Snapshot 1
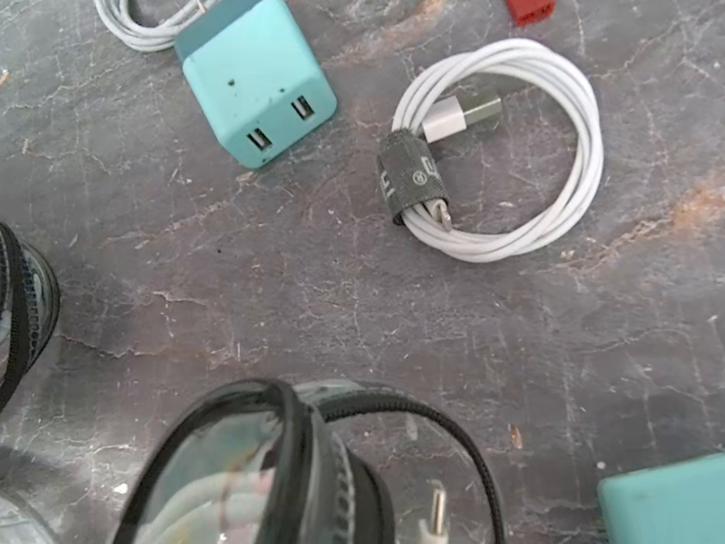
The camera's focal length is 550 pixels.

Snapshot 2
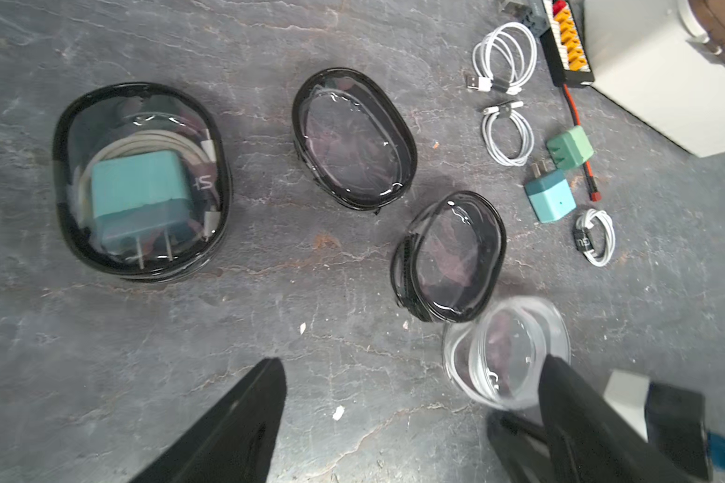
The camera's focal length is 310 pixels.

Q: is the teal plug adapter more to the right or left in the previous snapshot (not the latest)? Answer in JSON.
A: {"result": "left"}
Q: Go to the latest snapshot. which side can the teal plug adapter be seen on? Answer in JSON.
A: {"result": "right"}
